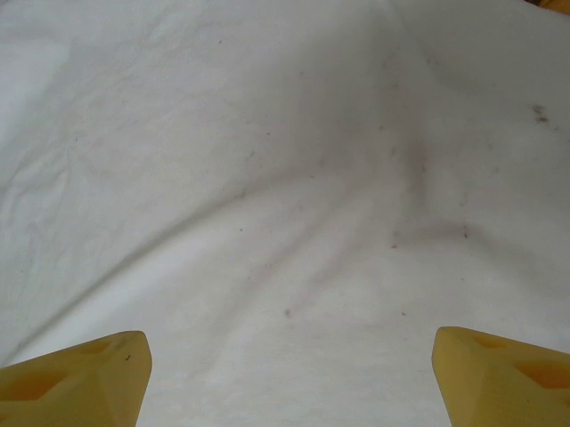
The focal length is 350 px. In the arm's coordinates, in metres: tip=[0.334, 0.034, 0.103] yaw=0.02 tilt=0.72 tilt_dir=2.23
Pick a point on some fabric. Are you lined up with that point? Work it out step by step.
Fabric: pixel (286, 189)
Spot straight below the gripper: (374, 302)
Offset right in the picture ≈ -0.047 m
Offset up in the picture ≈ 0.062 m
Picture right, in the arm's axes = (cos(yaw), sin(yaw)) = (cos(0.02), sin(0.02)) = (1.000, 0.020)
Picture up, in the arm's axes = (-sin(yaw), cos(yaw)) = (-0.020, 1.000)
Move = offset right × picture right + offset up × picture up = -0.047 × (1.000, 0.020) + 0.062 × (-0.020, 1.000) = (-0.048, 0.061) m
Target = tip + move = (0.334, 0.034) + (-0.048, 0.061) = (0.286, 0.095) m
Distance to move = √((-0.048)² + 0.061²) = 0.078 m
Lined up (within 0.02 m)? 0.078 ≥ 0.02, so no
